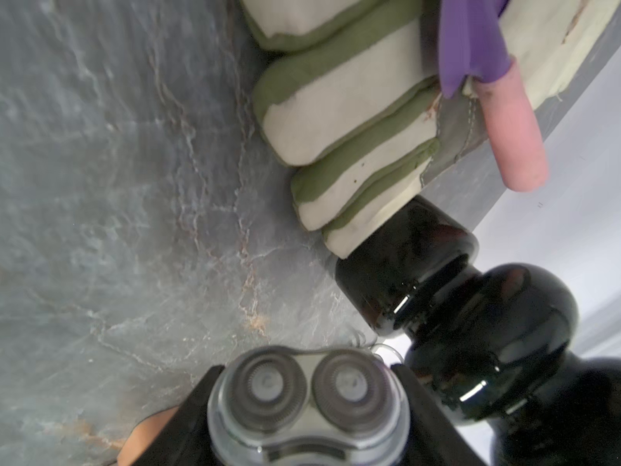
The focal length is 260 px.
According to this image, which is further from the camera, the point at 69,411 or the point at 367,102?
the point at 69,411

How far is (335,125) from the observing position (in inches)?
3.44

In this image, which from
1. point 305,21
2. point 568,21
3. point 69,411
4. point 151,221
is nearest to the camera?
point 305,21

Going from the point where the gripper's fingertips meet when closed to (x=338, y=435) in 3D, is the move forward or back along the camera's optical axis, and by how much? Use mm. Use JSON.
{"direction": "back", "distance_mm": 37}

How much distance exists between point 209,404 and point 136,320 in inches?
2.65

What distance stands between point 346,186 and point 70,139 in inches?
3.66

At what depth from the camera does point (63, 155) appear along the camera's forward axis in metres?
0.062

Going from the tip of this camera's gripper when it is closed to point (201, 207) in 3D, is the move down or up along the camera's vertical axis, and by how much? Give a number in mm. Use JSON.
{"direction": "up", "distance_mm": 58}

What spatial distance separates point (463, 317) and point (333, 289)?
0.100m

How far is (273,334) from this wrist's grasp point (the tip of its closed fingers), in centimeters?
10.9

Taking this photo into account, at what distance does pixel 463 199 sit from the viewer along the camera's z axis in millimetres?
280

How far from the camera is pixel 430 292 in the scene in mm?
153

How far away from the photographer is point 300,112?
74mm

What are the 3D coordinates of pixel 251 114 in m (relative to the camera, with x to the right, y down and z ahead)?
(-0.020, -0.037, 0.085)

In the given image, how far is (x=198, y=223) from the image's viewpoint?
9.8cm

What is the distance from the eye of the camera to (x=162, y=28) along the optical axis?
0.195ft

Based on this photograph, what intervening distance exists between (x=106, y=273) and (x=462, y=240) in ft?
0.571

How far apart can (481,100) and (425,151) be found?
3.4cm

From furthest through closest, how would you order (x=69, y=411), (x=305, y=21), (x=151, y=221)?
(x=69, y=411)
(x=151, y=221)
(x=305, y=21)

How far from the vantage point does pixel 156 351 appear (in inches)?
5.01

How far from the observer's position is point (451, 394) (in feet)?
0.445

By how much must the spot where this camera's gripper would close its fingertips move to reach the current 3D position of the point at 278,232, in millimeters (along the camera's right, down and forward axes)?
(-12, -49, 35)

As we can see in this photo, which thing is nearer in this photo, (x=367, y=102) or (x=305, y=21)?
(x=305, y=21)

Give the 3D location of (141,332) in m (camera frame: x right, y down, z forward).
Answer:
(-0.076, 0.041, 0.114)

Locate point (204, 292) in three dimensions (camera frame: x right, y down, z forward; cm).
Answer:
(-5.1, 2.7, 12.4)

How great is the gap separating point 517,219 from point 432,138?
354 mm

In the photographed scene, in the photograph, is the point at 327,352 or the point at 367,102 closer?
the point at 327,352
